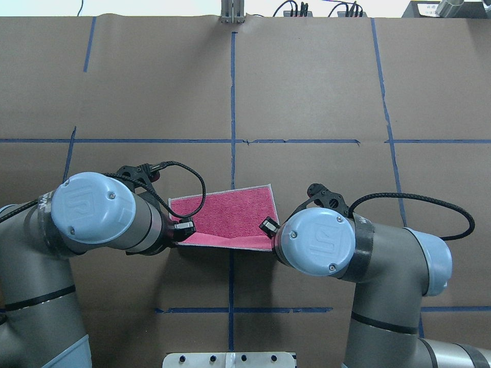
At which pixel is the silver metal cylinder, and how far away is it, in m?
(446, 8), 1.078 m
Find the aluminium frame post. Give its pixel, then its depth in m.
(232, 11), 0.990 m
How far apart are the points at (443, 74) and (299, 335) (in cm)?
78.8
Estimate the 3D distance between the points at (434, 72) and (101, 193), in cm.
96.2
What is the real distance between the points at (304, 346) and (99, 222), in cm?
54.4
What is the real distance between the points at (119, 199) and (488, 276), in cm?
81.0
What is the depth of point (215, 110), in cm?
93.2
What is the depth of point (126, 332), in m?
0.737
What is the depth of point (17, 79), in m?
0.955
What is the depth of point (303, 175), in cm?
86.3
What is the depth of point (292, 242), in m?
0.395
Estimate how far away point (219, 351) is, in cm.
72.0
